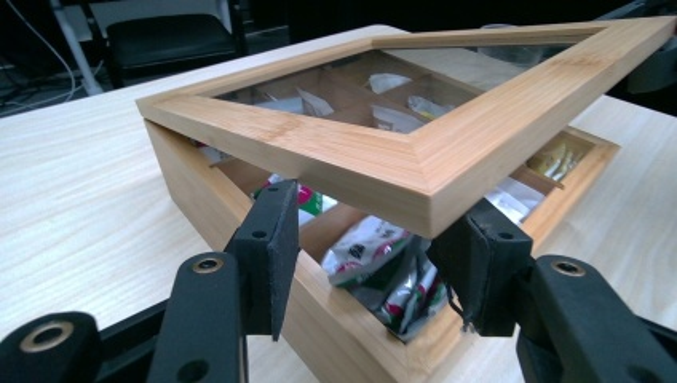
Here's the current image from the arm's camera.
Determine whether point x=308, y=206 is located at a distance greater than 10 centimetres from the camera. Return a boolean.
true
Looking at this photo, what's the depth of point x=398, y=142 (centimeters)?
9.6 centimetres
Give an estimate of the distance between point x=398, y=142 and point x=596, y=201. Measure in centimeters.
29.3 centimetres
